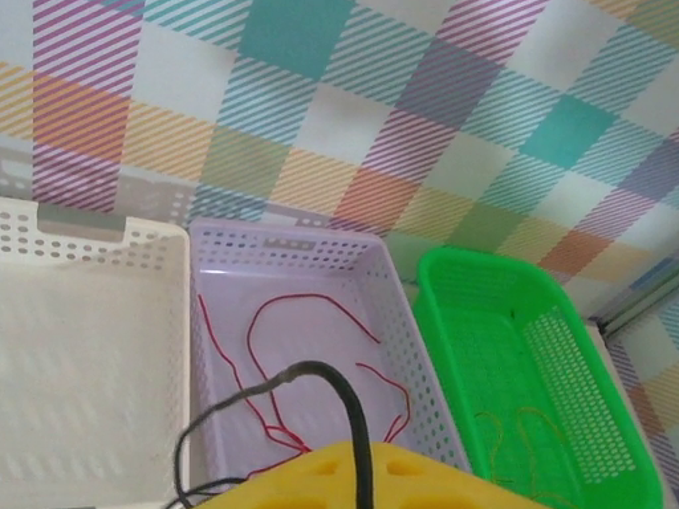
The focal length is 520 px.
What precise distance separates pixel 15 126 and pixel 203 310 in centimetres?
28.5

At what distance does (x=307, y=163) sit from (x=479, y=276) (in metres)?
0.306

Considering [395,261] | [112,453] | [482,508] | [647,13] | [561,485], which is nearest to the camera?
[482,508]

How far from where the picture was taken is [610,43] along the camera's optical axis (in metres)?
0.542

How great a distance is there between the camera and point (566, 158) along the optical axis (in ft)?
2.154

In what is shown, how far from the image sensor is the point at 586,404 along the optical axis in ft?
2.241

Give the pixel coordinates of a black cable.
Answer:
(362,497)

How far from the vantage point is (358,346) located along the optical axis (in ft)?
2.185

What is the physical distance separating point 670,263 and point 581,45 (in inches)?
19.19

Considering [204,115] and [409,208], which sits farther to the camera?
[409,208]

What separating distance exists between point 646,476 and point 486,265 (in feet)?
1.078

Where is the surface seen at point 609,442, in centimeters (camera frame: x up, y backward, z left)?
(-24.1, -64.4, -34.7)

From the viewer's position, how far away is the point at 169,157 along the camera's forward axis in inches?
23.71

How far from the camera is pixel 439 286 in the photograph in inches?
29.21

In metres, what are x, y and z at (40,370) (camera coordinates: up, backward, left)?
(-0.110, -0.493, 0.282)

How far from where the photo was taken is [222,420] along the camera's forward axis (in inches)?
20.88

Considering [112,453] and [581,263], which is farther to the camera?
[581,263]

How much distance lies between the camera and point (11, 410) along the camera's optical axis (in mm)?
461
